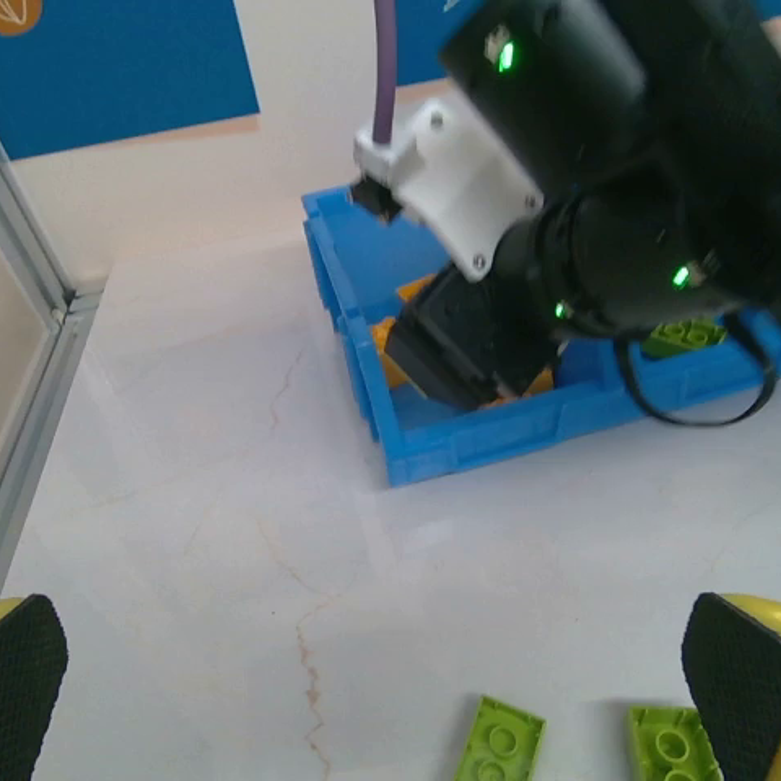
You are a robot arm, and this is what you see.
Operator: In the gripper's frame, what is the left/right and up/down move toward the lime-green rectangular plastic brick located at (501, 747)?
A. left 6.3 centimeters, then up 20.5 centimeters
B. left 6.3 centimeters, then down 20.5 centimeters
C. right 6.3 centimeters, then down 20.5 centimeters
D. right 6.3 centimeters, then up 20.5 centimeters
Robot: C
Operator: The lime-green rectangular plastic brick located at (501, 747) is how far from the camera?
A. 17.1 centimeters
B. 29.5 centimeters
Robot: B
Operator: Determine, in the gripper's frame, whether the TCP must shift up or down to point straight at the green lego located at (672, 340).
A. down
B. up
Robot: A
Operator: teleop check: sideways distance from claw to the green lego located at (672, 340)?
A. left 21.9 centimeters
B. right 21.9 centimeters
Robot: B
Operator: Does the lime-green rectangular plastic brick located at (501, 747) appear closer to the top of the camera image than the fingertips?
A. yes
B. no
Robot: B
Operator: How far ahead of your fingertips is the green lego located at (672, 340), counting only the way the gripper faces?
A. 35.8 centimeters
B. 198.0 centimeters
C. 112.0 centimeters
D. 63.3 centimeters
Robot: A
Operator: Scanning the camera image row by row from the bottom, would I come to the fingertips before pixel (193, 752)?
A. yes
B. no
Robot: B
